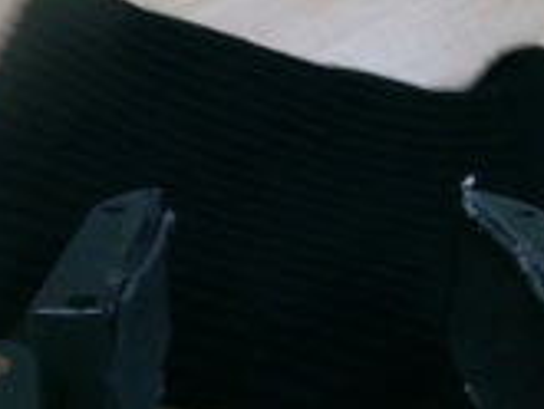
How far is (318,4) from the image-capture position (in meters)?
0.169

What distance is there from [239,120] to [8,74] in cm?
4.9

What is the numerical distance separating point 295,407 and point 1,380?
54 millimetres

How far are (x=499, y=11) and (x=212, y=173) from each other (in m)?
0.089

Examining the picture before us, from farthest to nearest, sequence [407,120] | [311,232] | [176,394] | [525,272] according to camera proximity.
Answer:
[407,120], [311,232], [176,394], [525,272]

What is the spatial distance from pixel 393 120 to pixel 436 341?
51 mm

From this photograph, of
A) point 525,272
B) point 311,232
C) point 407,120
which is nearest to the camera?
point 525,272

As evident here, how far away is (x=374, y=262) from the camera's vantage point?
0.124 meters

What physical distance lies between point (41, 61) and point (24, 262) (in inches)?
1.90

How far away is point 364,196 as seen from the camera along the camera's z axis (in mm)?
134

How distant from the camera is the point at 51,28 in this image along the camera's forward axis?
0.151 meters

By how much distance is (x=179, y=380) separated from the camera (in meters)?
0.105

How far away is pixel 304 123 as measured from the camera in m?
0.142

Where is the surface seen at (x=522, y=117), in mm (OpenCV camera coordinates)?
(51, -18, 149)

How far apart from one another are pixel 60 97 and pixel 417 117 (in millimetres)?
71

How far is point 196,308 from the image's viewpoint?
0.112 meters

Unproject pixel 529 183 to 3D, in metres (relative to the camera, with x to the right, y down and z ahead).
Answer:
(0.050, -0.004, 0.142)

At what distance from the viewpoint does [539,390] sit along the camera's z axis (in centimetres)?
7.6

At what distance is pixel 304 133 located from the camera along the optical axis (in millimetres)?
141

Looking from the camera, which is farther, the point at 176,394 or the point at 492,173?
the point at 492,173

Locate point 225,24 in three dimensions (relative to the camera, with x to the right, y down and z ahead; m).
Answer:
(-0.011, -0.041, 0.162)

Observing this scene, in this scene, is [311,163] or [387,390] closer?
[387,390]
